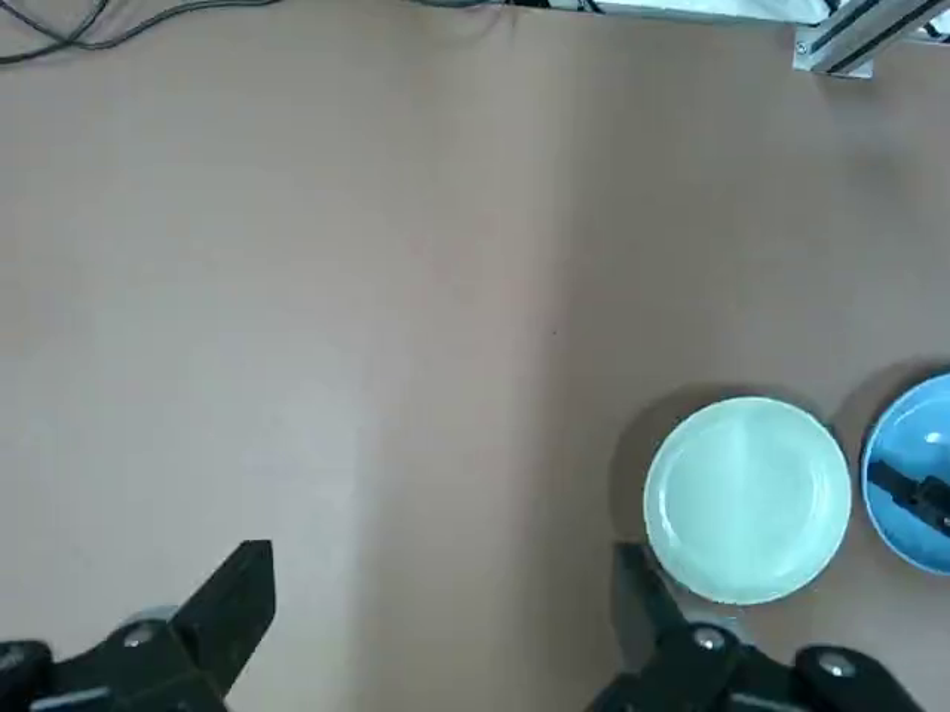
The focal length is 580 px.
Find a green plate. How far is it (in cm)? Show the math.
Pixel: (747, 499)
Edge pixels: (643, 501), (851, 501)
Size in the image = 851 − 643 = 208 px
Actual size ≈ 20.1 cm
Distance from the camera = focal length × actual size / size in the image = 580 × 20.1 / 208 = 56.0 cm
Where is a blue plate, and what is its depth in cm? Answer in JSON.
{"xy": [924, 430], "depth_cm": 56.0}
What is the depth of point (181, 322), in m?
0.547
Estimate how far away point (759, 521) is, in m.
0.555
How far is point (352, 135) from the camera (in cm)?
53.7
